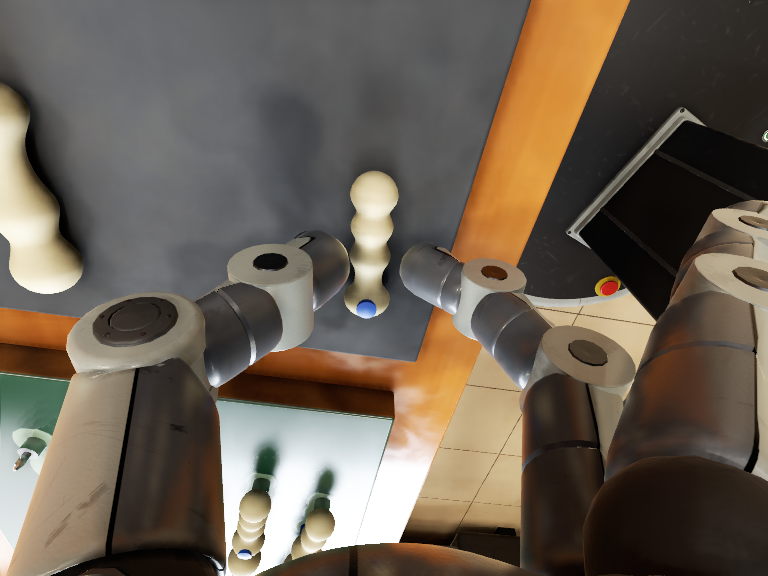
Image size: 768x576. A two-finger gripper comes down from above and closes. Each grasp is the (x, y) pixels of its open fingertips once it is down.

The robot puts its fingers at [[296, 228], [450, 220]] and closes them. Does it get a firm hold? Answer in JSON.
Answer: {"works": true}

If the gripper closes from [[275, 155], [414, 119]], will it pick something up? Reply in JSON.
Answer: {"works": false, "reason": "misses"}

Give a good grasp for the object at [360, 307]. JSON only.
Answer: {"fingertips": [[323, 237], [418, 245]]}

